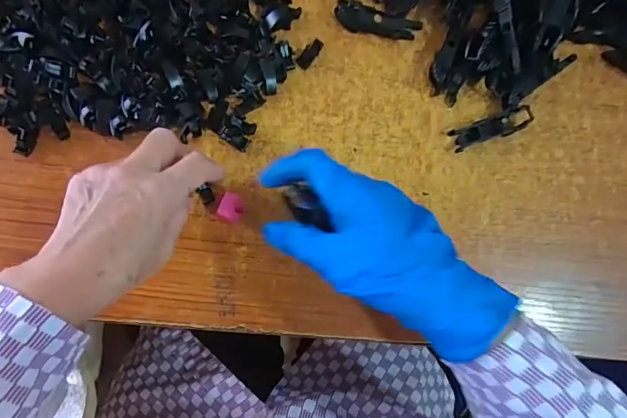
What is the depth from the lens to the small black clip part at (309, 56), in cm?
36.0
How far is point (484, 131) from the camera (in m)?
0.362
